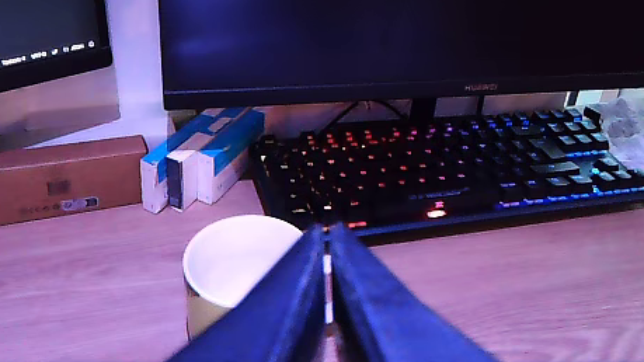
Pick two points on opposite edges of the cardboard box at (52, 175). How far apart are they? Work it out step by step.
Actual size ≈ 5.8 cm
Opposite edges: (48, 147), (58, 215)
Size in pixels = √((58 − 48)² + (215 − 147)²) = 69 px
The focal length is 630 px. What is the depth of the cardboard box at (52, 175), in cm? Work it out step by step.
Distance from the camera = focal length × actual size ÷ size in pixels = 630 × 5.8 ÷ 69 = 53.0 cm
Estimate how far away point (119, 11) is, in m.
0.552
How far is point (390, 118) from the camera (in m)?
0.686
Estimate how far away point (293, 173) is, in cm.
56.4
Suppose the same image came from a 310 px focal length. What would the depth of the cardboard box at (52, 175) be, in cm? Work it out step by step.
Distance from the camera = focal length × actual size ÷ size in pixels = 310 × 5.8 ÷ 69 = 26.1 cm
